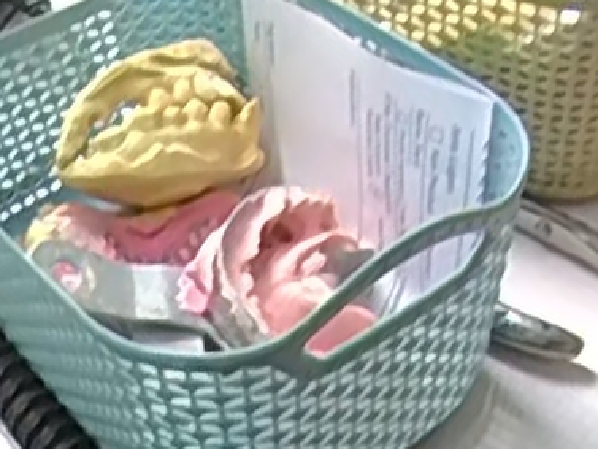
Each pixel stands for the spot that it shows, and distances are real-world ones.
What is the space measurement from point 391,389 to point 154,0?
16.0 centimetres

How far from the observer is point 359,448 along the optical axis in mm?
284

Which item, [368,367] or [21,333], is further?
[21,333]

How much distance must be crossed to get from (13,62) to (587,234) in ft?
0.604

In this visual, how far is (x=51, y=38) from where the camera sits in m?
0.359

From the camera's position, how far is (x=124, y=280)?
303 millimetres

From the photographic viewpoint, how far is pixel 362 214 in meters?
0.346

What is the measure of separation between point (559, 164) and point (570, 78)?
3.5 centimetres

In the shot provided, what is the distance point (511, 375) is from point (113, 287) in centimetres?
11.6

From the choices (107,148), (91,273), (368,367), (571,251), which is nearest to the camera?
(368,367)

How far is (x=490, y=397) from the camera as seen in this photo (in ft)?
1.078

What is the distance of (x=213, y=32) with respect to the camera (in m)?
0.378

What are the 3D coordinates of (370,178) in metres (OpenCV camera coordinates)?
(0.020, -0.013, 0.335)

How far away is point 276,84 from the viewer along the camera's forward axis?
36.1cm

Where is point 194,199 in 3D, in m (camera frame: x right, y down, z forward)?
(-0.032, -0.008, 0.356)

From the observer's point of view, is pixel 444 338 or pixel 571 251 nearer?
pixel 444 338

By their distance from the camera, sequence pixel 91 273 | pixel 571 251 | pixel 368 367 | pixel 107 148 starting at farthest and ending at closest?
pixel 571 251
pixel 107 148
pixel 91 273
pixel 368 367

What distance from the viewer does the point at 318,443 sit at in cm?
27.1

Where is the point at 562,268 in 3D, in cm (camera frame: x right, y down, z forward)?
(8.0, 1.4, 36.5)

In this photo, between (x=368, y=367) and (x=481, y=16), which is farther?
(x=481, y=16)

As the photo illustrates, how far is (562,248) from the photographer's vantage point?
1.200 ft

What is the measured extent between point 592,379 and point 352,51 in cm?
11.3

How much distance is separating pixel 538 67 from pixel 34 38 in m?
0.152
